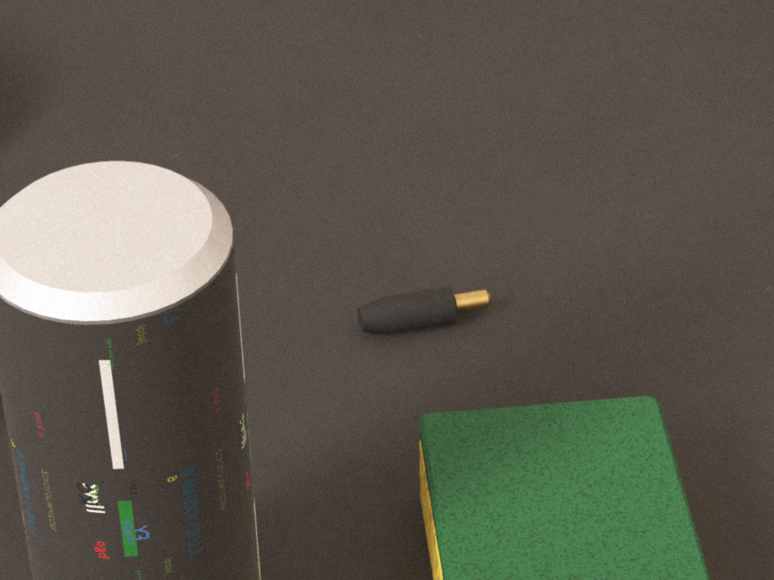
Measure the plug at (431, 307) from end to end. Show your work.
True size ≈ 3.9 cm
Endpoints: (358, 319), (489, 298)
Apparent size = √((489 − 358)² + (319 − 298)²) = 133 px
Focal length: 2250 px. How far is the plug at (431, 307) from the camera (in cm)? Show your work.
Depth = focal length × true size ÷ apparent size = 2250 × 3.9 ÷ 133 = 66.0 cm
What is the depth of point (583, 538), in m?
0.541
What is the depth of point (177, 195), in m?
0.476
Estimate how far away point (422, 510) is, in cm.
59.1
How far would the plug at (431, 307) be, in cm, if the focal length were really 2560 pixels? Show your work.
Depth = focal length × true size ÷ apparent size = 2560 × 3.9 ÷ 133 = 75.1 cm
